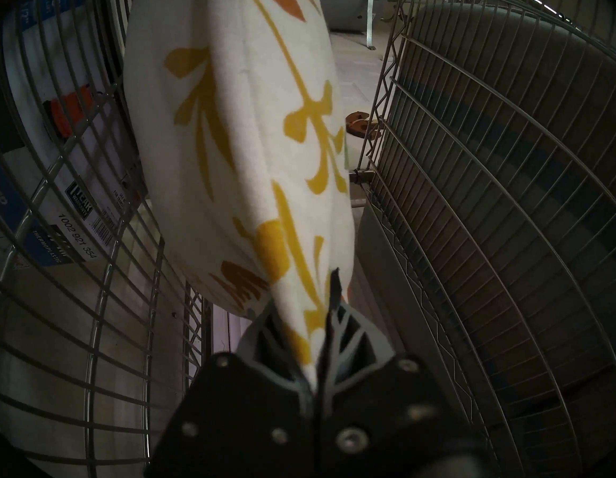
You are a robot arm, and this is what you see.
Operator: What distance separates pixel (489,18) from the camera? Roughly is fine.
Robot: 22 cm
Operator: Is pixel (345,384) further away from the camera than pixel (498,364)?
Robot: no
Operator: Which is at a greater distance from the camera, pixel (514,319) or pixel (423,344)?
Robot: pixel (423,344)
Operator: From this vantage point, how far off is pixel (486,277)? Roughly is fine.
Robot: 29 cm
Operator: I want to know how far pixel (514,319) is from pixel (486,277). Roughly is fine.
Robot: 6 cm
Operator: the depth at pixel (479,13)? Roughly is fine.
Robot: 23 cm
